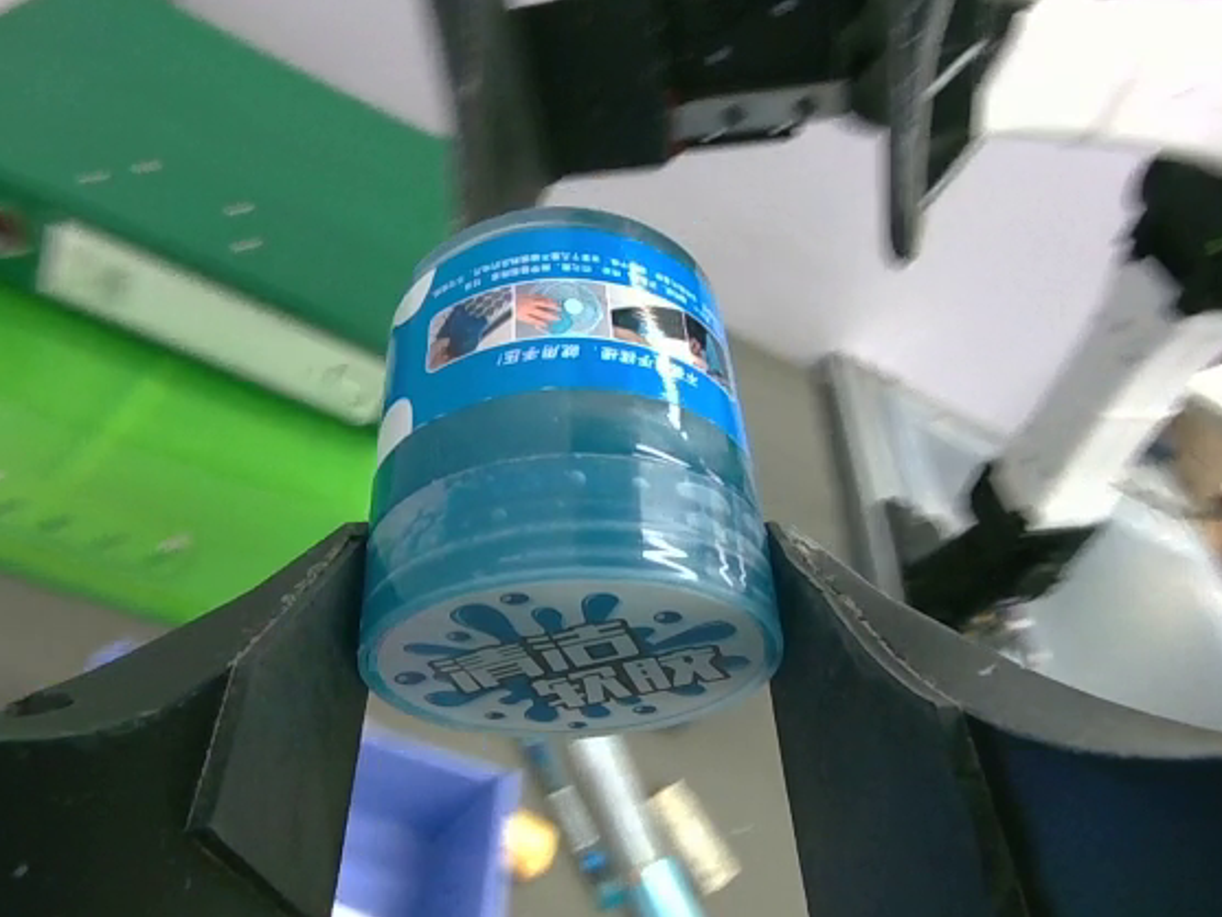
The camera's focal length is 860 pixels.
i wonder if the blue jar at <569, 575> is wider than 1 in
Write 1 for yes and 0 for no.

1

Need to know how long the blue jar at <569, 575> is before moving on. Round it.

about 3 in

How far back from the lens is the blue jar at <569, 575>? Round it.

about 4 in

